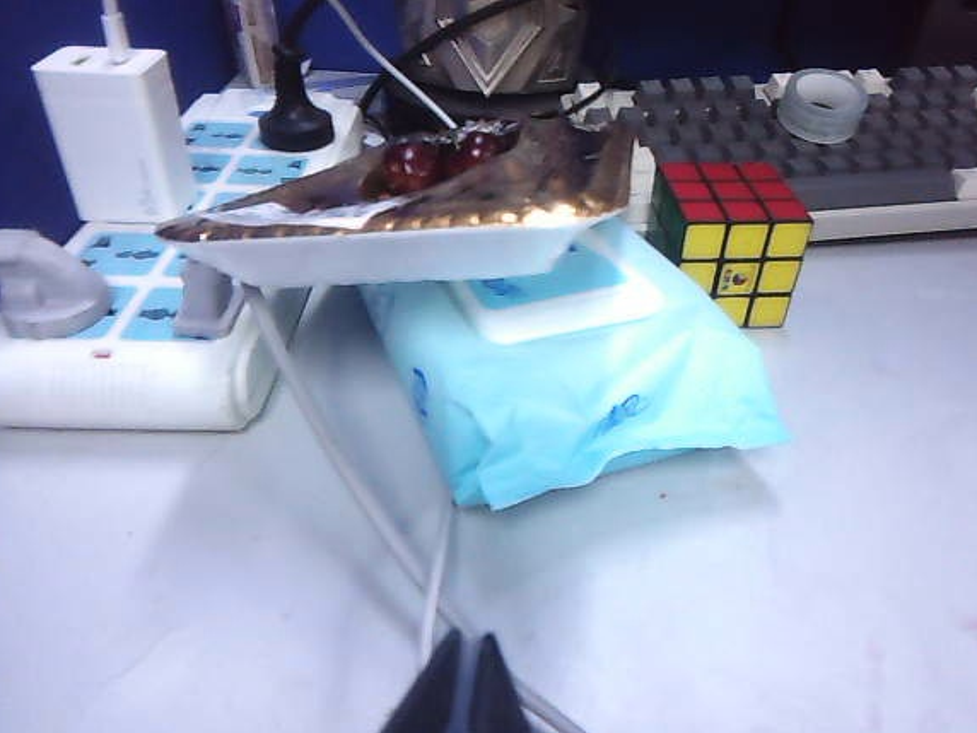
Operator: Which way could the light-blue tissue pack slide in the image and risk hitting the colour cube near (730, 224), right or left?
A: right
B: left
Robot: A
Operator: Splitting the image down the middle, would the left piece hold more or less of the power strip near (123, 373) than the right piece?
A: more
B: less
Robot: A
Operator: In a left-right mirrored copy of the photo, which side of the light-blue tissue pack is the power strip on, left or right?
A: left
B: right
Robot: B
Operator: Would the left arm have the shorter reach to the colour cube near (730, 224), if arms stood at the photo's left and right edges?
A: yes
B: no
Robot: B
